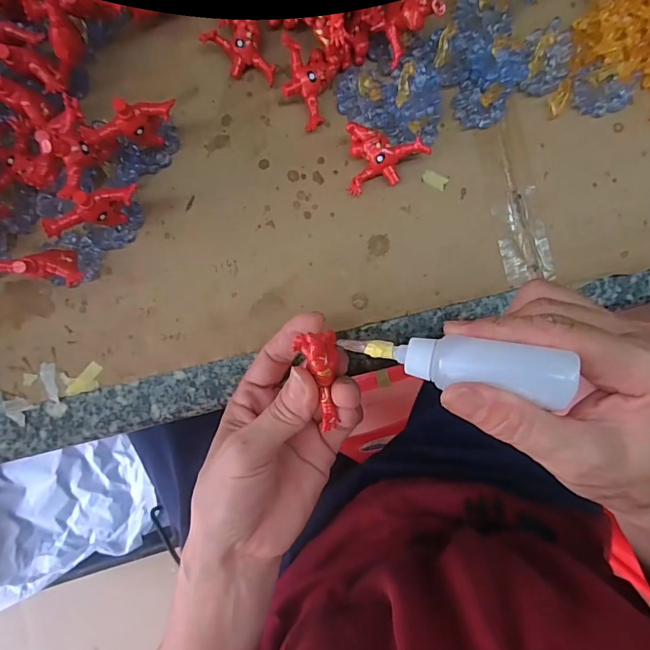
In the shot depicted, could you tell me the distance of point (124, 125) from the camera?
231 millimetres

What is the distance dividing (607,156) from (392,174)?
0.432 feet

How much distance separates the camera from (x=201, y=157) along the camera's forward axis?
0.885 feet

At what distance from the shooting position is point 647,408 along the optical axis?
0.522 ft

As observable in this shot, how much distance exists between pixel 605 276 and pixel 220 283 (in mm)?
240

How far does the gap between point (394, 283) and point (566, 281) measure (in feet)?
0.344

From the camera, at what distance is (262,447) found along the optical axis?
206 mm

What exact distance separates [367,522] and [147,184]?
298 millimetres

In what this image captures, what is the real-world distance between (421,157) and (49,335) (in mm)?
259

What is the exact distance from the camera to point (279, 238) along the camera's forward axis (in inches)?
10.57

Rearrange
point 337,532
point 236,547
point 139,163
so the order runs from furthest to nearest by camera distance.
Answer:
point 337,532
point 139,163
point 236,547

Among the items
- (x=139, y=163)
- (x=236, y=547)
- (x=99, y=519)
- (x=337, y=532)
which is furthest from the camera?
(x=99, y=519)

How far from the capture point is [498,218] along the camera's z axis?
262 mm

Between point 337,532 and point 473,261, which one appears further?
point 337,532

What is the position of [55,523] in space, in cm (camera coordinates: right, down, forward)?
(-54.1, 39.8, 86.0)

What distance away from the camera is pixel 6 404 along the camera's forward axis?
0.900ft

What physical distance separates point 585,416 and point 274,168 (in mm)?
214

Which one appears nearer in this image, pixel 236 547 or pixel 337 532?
pixel 236 547

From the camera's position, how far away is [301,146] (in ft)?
0.878

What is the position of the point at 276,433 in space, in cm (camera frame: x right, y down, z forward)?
(-2.4, 5.3, 20.8)

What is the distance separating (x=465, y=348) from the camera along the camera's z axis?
170mm

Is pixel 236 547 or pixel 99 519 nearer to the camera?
pixel 236 547

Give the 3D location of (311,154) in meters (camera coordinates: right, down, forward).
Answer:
(-0.008, -0.106, 0.267)
